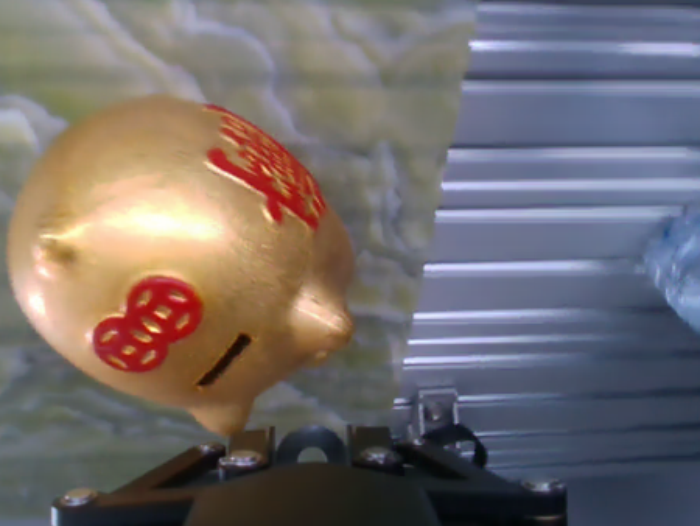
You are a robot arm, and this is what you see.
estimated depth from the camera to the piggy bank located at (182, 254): 25.9 centimeters
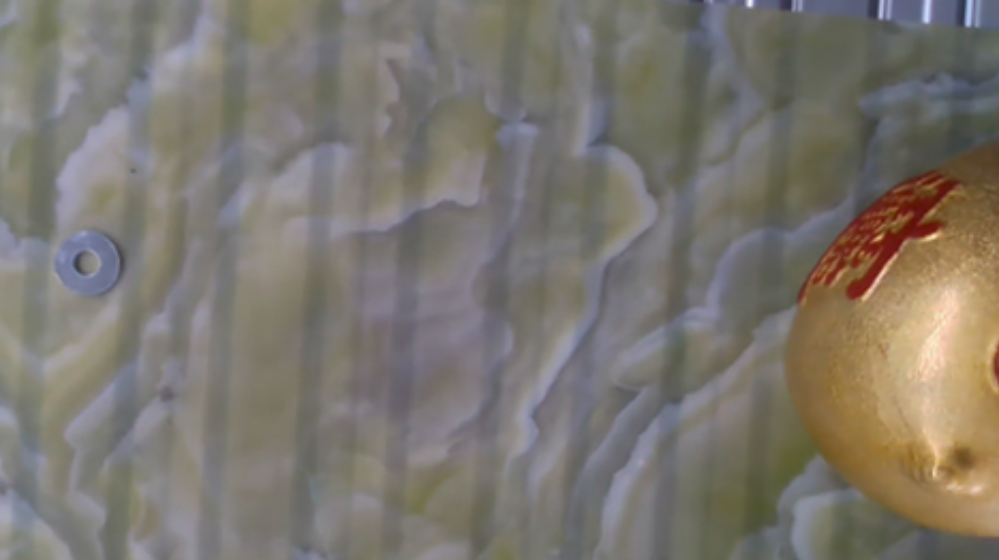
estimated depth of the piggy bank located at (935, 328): 32.1 centimeters
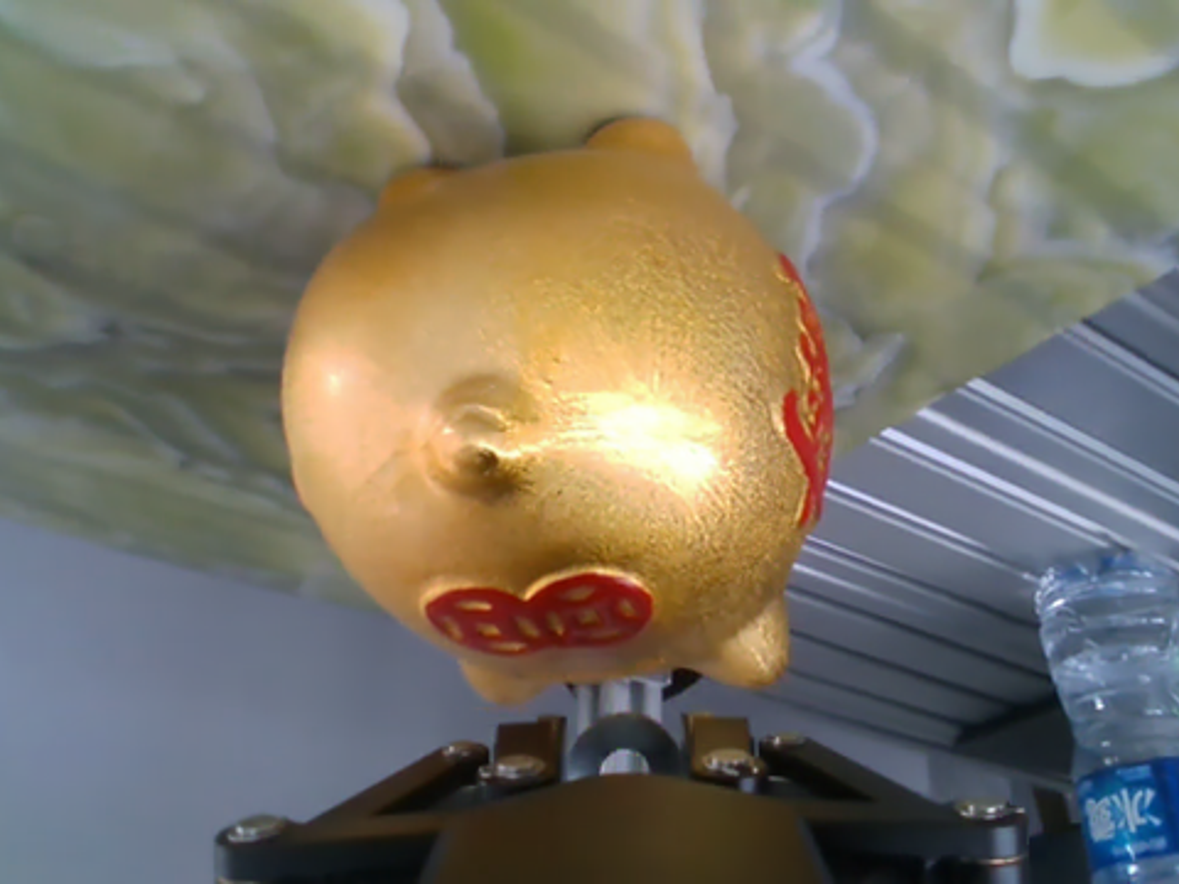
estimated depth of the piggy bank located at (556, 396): 21.4 centimeters
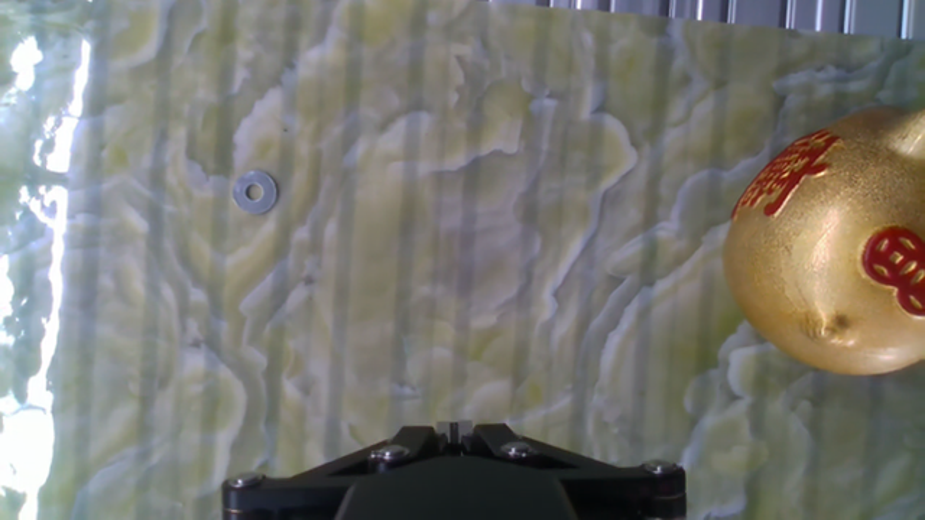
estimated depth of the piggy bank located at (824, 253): 32.3 centimeters
